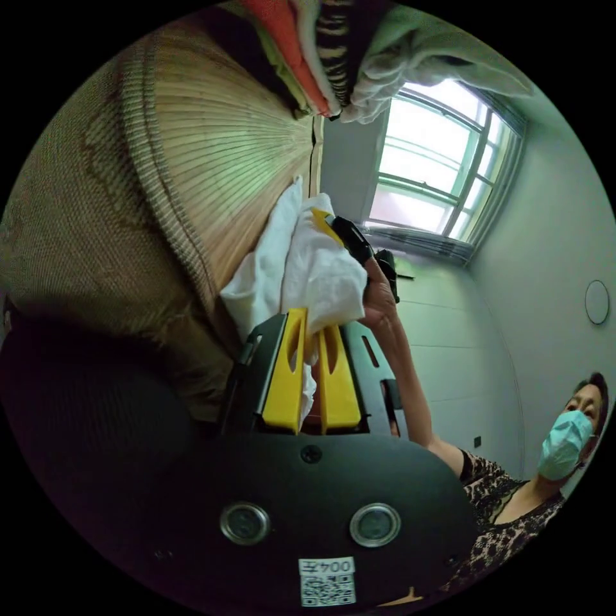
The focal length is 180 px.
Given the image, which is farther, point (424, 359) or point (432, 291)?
point (432, 291)

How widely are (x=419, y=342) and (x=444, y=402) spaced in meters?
0.69

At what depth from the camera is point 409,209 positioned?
2.28m

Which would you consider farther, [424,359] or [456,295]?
[456,295]

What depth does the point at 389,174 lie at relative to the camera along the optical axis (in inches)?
75.41

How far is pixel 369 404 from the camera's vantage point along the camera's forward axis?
6.5 cm

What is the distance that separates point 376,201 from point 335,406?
296.4 centimetres

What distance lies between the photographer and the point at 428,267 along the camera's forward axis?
2496mm

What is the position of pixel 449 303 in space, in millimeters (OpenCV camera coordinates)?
(1934, -149, 2085)

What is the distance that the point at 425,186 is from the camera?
75.96 inches

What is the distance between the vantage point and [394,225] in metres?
2.46

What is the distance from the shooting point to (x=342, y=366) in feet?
0.27

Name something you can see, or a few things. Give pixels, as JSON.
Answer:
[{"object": "window", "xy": [443, 173]}]

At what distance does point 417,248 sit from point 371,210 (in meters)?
0.99

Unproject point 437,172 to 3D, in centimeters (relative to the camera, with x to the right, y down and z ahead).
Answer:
(185.7, -206.6, 174.3)

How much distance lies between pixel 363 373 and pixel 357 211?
2.80m

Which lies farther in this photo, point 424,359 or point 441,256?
point 441,256

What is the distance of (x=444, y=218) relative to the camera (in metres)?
2.22
